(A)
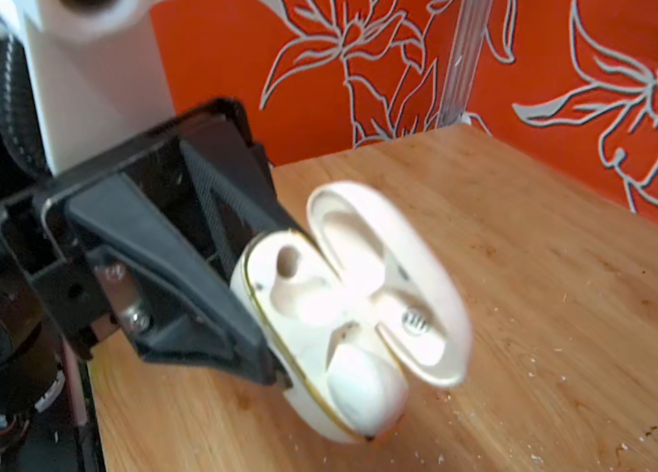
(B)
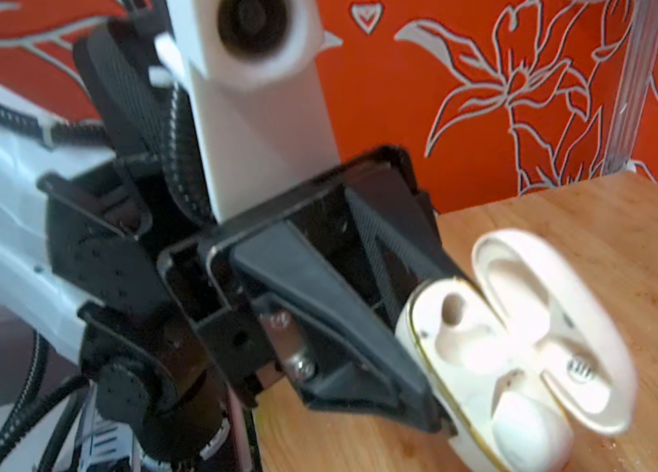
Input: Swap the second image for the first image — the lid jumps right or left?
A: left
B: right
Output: A: left
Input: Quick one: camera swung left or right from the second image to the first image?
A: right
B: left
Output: A: right
